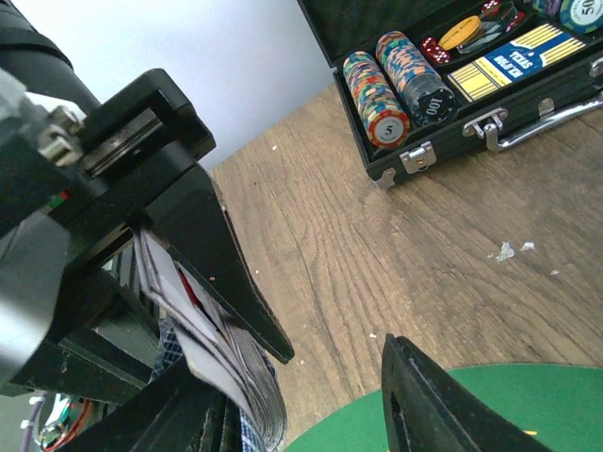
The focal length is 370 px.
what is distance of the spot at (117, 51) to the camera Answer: around 0.484 m
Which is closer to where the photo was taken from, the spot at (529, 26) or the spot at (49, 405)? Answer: the spot at (529, 26)
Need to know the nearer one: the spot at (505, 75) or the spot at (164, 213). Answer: the spot at (164, 213)
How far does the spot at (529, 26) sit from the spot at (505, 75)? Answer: around 0.085 m
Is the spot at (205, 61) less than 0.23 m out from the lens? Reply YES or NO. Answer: NO
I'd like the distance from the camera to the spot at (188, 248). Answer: around 0.107 m
